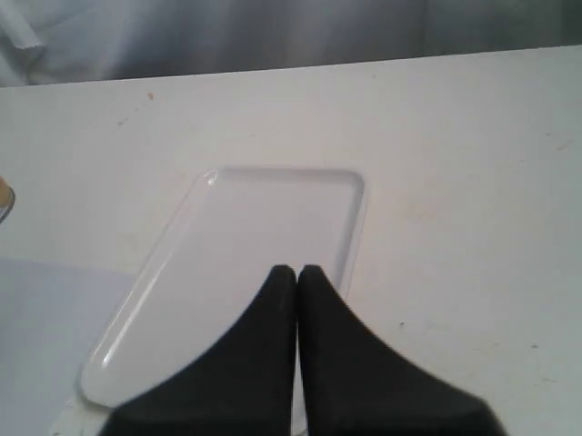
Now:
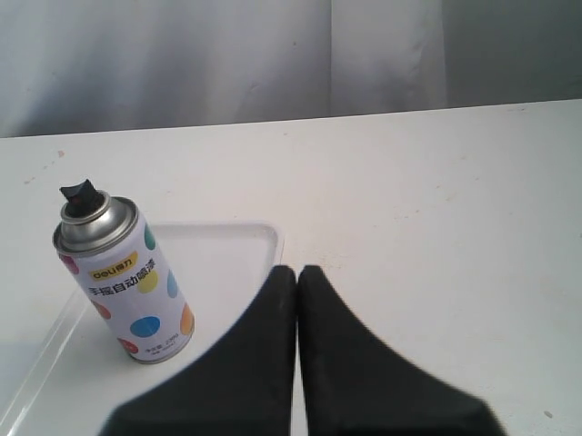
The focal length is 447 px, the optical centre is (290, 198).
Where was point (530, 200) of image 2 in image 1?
out of view
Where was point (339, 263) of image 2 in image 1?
[429, 215]
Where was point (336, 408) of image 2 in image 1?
on the gripper
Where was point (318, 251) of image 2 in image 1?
[406, 201]
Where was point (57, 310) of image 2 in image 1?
[150, 244]
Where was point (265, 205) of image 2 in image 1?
[350, 151]
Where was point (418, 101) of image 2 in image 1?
[527, 38]
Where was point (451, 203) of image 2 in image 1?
[564, 153]
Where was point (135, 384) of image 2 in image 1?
[220, 319]
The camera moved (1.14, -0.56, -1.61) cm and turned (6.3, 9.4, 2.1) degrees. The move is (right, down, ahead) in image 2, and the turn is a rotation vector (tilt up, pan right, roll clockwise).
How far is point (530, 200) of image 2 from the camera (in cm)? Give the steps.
In image 1: out of view, so can't triangulate
Estimated depth ≈ 47.1 cm
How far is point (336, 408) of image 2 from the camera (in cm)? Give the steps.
In image 1: it moves with the camera, so can't triangulate
Estimated depth ≈ 5.5 cm
